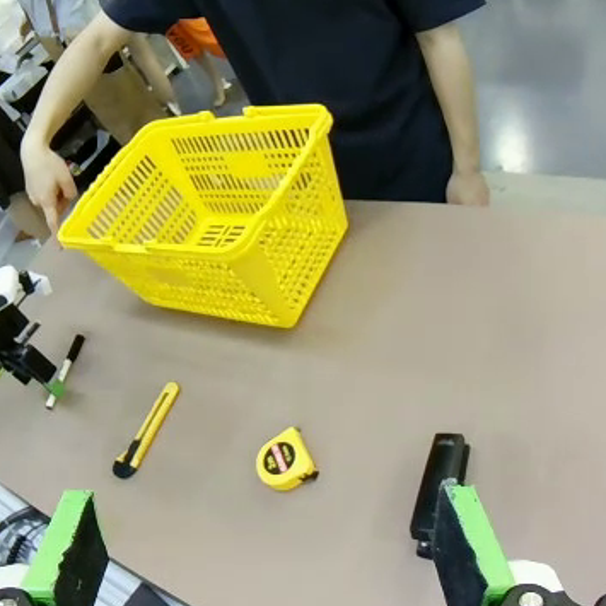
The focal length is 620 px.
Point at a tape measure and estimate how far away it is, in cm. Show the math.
Position in the image: (285, 466)
Opposite edges: (259, 473), (307, 451)
Size in the image = √((307 - 259)² + (473 - 451)²) = 53 px
Real size ≈ 5.8 cm
Distance = focal length × real size / size in the image = 620 × 5.8 / 53 = 67.8 cm
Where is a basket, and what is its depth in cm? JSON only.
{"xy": [214, 215], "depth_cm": 100.4}
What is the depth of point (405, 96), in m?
0.911
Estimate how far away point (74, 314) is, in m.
1.042
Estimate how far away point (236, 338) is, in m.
0.831
